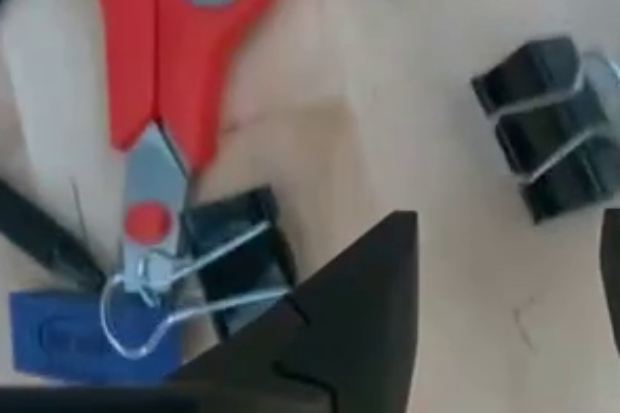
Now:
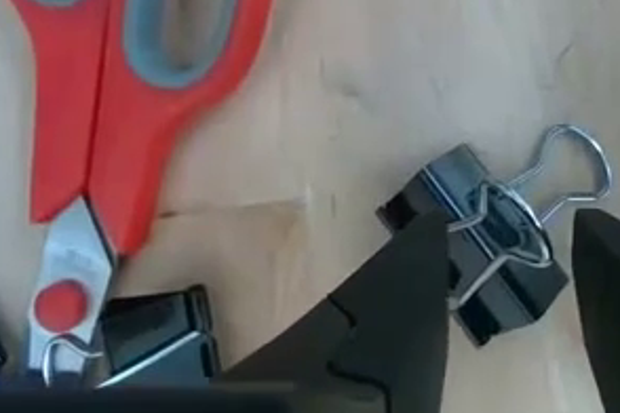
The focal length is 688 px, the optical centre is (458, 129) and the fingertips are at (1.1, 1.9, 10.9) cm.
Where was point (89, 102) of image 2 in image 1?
[150, 35]
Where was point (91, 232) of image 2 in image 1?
[165, 153]
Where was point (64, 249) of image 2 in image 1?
[144, 171]
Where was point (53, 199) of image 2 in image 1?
[129, 127]
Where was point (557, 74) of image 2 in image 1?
out of view
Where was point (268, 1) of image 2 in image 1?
out of view
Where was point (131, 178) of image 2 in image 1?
[194, 98]
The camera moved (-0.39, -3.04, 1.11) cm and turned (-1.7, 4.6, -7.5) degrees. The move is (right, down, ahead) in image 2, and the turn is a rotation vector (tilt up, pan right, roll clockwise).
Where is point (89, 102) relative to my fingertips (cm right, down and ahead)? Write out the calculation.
In image 1: (150, 35)
Lens distortion: small
With the camera's turn undone = (150, 35) rotated by (1.7, -4.6, 7.5) degrees = (97, -35)
Disparity in y = -35 - 102 = -137 px
Pixels from centre = -35 - 129 = -164 px
Depth = (focal length * move down - pixels from centre * move ahead) / disparity = (688 * (-3.04) - (-164) * 1.11) / (-137) = (-2091.52 - (-182.04)) / (-137) = -1909.48 / (-137) = 13.9 cm
Right of the camera = (x - centre x) * depth / focal length = (89 - 458) * 13.9 / 688 = -7.5 cm
Down from the camera = (y - centre y) * depth / focal length = (102 - 129) * 13.9 / 688 = -0.5 cm
From the fingertips = (right, down, depth) - fingertips = (-7.5, -0.5, 13.9) - (1.1, 1.9, 10.9) = (-8.6, -2.4, 3.0) cm
If I closed now, would that point be between the fingertips? no
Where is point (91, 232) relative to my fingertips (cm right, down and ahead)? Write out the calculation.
In image 1: (165, 153)
Lens distortion: small
With the camera's turn undone = (165, 153) rotated by (1.7, -4.6, 7.5) degrees = (98, 90)
Disparity in y = 90 - 232 = -142 px
Pixels from centre = 90 - 129 = -39 px
Depth = (focal length * move down - pixels from centre * move ahead) / disparity = (688 * (-3.04) - (-39) * 1.11) / (-142) = (-2091.52 - (-43.29)) / (-142) = -2048.23 / (-142) = 14.4 cm
Right of the camera = (x - centre x) * depth / focal length = (91 - 458) * 14.4 / 688 = -7.7 cm
Down from the camera = (y - centre y) * depth / focal length = (232 - 129) * 14.4 / 688 = 2.2 cm
From the fingertips = (right, down, depth) - fingertips = (-7.7, 2.2, 14.4) - (1.1, 1.9, 10.9) = (-8.8, 0.3, 3.5) cm
If I closed now, would that point be between the fingertips? no
